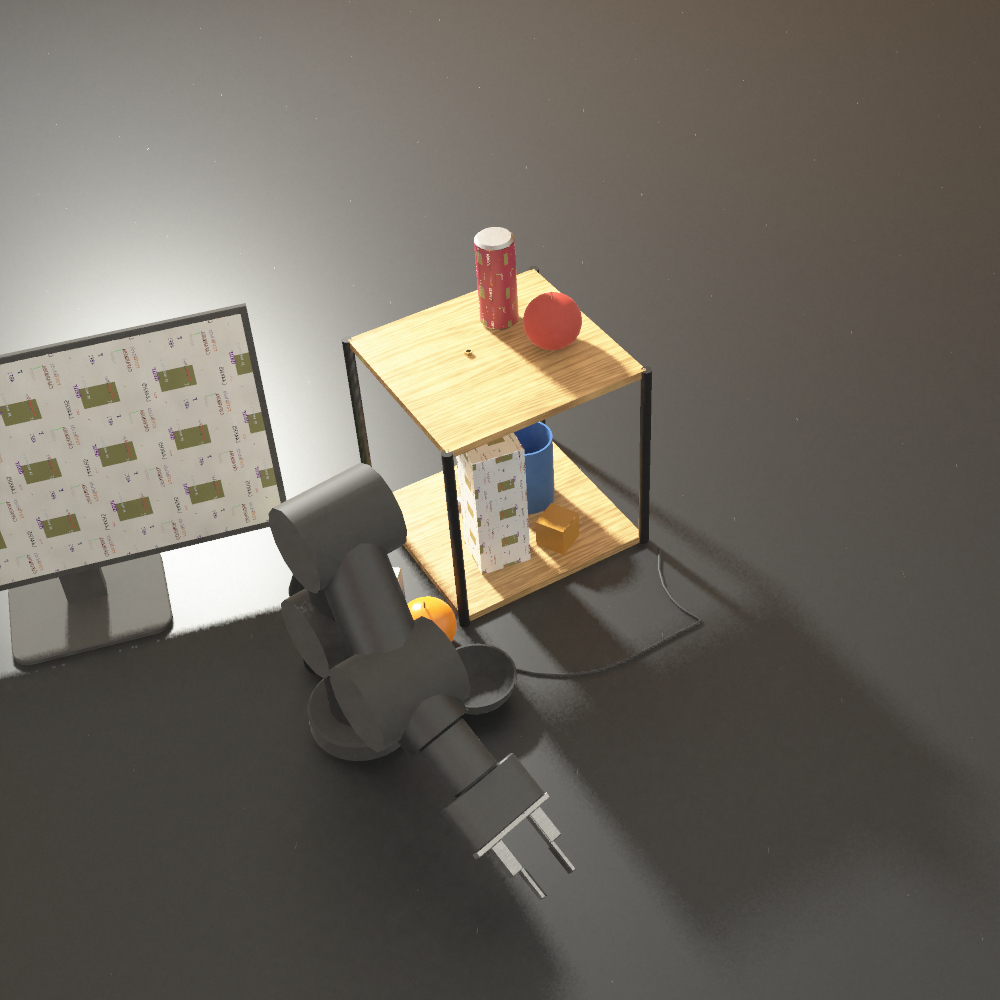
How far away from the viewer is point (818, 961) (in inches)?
63.79

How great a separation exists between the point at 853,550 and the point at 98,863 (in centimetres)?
109.5

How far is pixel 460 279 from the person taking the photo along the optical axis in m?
2.63

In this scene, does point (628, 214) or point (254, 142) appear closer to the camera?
point (628, 214)

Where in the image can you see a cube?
[557, 528]

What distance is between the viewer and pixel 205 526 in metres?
2.04

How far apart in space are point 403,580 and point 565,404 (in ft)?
1.28

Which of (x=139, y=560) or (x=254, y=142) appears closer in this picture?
(x=139, y=560)

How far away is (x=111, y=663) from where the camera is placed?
200.0cm

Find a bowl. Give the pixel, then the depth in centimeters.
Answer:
(487, 677), 194.0 centimeters

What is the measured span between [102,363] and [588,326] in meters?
0.64

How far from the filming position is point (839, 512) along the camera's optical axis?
84.22 inches

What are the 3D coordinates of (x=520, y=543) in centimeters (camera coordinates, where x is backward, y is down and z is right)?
(-205.7, 6.1, 2.9)

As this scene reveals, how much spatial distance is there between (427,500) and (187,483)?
377 millimetres

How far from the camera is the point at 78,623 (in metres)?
2.04

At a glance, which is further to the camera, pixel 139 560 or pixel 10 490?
pixel 139 560

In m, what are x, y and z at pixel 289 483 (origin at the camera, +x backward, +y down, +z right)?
(-2.252, -0.025, -0.322)

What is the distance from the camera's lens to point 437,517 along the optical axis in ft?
7.09

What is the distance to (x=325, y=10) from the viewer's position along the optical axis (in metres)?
3.49
